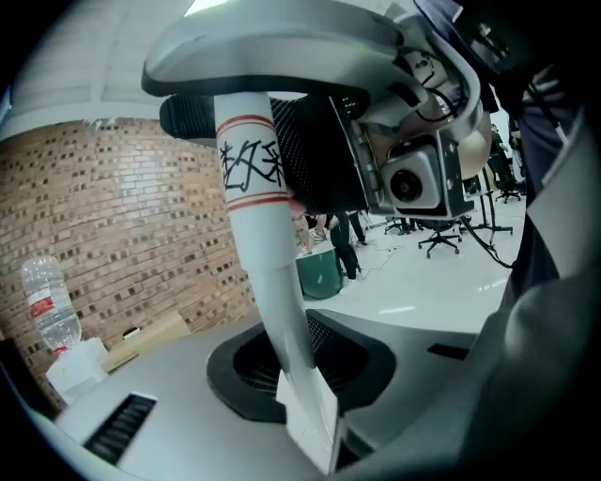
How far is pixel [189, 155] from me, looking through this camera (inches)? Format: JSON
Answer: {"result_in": 43.9}
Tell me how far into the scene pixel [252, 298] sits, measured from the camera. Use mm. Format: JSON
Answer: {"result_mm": 1352}
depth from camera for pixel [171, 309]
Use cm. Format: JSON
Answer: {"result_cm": 75.5}
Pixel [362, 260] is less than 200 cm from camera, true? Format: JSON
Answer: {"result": false}
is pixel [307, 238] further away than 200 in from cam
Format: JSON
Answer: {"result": false}
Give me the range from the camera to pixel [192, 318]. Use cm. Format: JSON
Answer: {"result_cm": 85.6}
